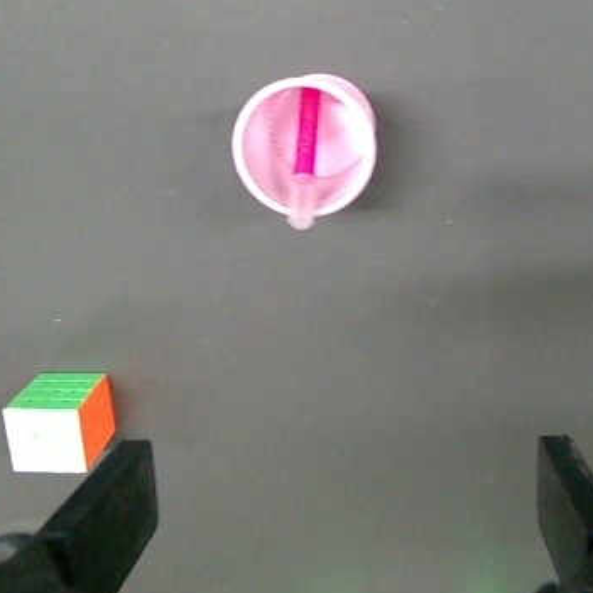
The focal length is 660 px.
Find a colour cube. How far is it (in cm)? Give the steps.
Location: (61, 421)
Edge pixels: (4, 423), (117, 423)
Span in pixels = 117 - 4 = 113 px
True span: about 9.0 cm
Distance from the camera = focal length * true span / span in pixels = 660 * 9.0 / 113 = 52.6 cm
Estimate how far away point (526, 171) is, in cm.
51.8
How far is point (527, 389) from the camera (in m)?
0.57
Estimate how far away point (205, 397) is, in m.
0.58
